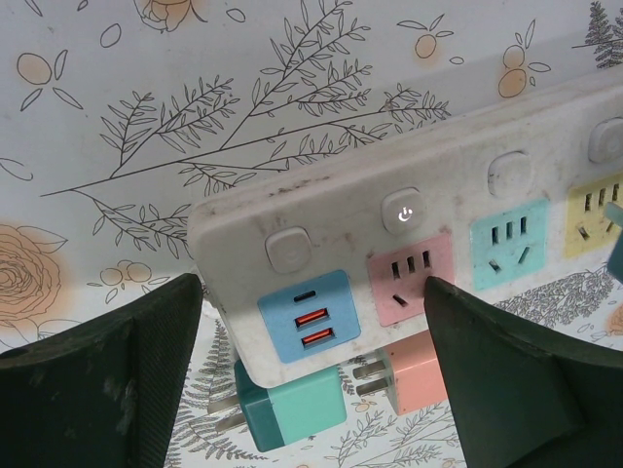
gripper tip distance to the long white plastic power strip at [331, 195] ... 4.0 centimeters
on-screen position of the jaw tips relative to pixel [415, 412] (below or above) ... above
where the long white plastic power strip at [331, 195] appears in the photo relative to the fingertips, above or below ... above
